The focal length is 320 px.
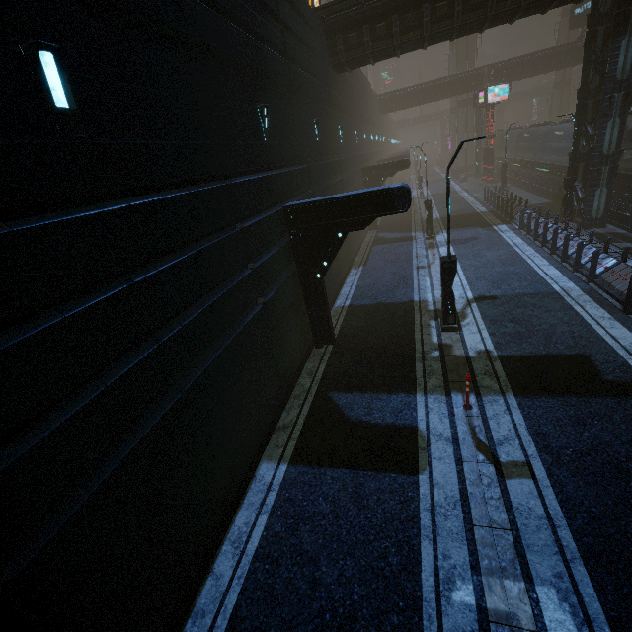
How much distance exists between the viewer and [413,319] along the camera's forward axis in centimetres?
1185

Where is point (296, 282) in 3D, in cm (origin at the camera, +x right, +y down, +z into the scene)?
(-61, -105, 1006)

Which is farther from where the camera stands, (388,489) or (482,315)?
(482,315)

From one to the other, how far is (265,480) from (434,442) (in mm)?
3775

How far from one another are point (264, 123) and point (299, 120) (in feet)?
12.5

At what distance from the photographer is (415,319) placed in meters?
11.8

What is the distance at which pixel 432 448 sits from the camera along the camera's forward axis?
6746 mm

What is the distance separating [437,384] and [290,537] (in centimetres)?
513

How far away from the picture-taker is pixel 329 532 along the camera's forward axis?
5.62m

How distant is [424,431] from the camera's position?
7199mm

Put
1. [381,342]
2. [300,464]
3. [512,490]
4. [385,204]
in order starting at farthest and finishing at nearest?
[381,342]
[385,204]
[300,464]
[512,490]

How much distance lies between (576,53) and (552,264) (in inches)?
1491

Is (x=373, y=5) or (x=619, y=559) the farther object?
(x=373, y=5)

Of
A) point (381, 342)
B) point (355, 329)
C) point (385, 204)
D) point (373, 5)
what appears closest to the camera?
point (385, 204)

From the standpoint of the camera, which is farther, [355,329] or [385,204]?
[355,329]

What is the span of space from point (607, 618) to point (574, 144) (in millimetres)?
21461

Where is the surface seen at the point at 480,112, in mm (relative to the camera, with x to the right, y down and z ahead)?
(20325, -25208, 39062)

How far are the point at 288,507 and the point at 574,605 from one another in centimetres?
444

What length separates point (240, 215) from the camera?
710 cm

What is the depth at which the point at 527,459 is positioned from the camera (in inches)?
241

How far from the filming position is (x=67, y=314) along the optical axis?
3475 mm

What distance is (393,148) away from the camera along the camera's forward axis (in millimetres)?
74188

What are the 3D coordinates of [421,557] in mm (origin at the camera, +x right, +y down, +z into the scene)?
(1671, 3835, 5020)
